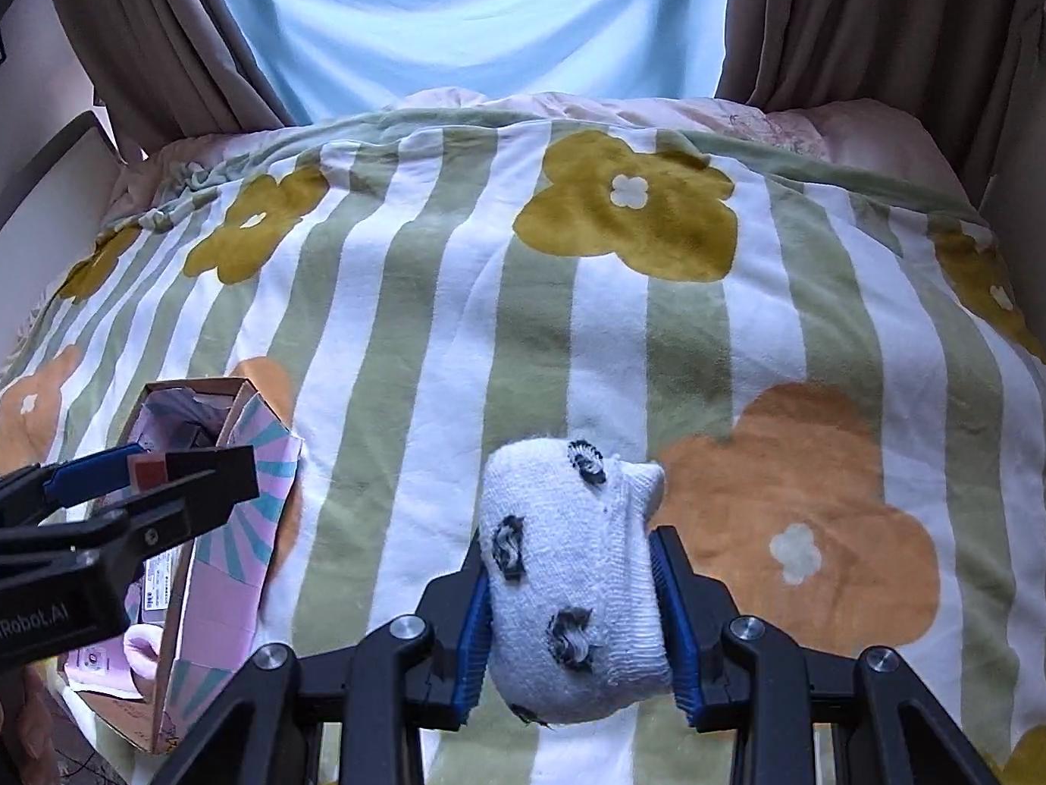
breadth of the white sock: 3.4 centimeters
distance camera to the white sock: 8.2 centimeters
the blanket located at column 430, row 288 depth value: 44.2 centimeters
